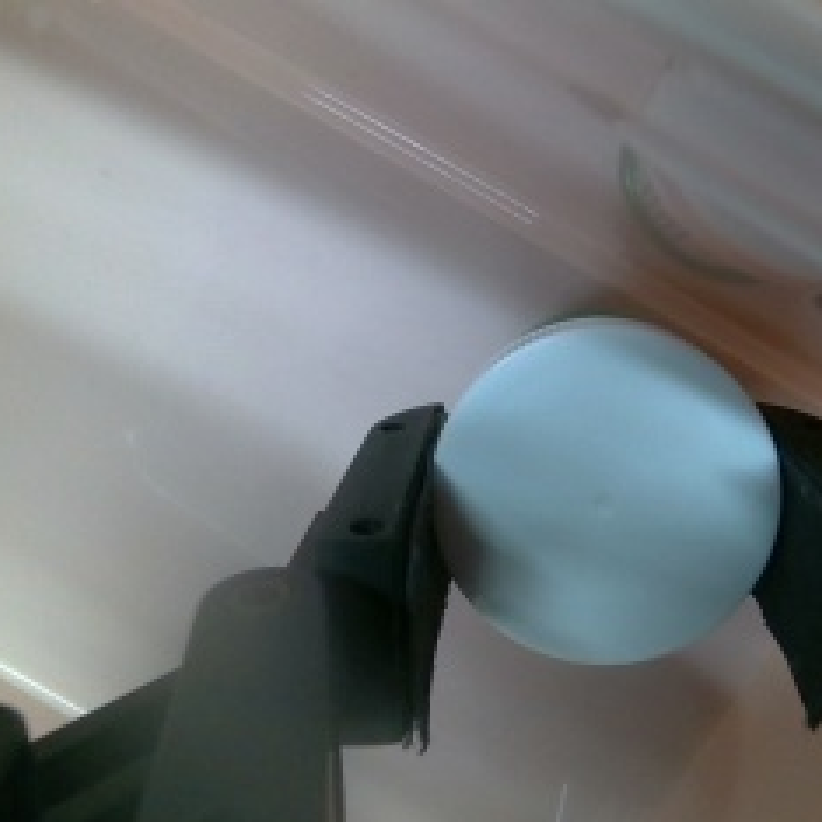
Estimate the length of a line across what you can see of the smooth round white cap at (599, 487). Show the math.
True size ≈ 3.6 cm
Edge pixels: (486, 374), (726, 614)
Apparent size = √((726 − 486)² + (614 − 374)²) = 339 px
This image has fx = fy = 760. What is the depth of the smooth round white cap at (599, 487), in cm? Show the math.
Depth = focal length × true size ÷ apparent size = 760 × 3.6 ÷ 339 = 8.1 cm
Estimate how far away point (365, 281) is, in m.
0.150
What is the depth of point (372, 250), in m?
0.149
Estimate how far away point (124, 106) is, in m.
0.147
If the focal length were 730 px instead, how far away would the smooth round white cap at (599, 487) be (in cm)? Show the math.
Depth = focal length × true size ÷ apparent size = 730 × 3.6 ÷ 339 = 7.8 cm
